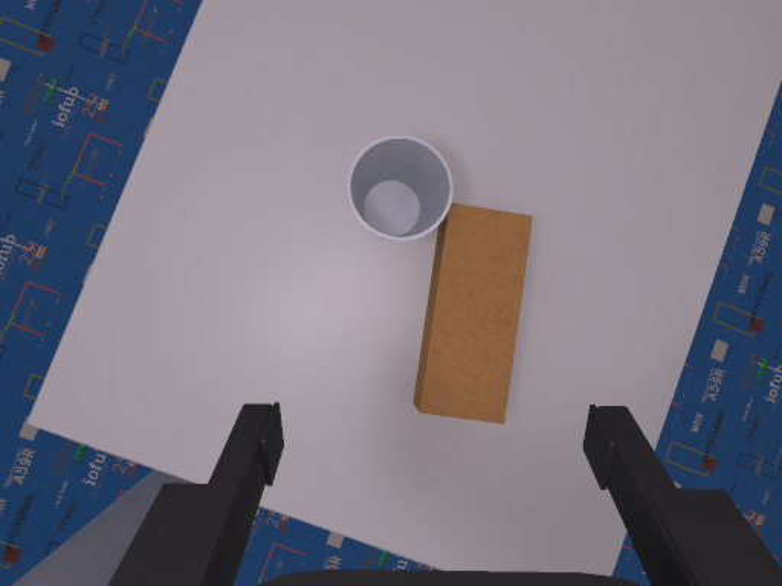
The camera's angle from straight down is 5°.
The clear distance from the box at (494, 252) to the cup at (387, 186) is 1.1 centimetres.
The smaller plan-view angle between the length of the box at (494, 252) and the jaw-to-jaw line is 82°.
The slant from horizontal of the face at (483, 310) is 0°.
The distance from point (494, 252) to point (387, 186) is 12.2 centimetres.
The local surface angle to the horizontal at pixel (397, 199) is 0°.
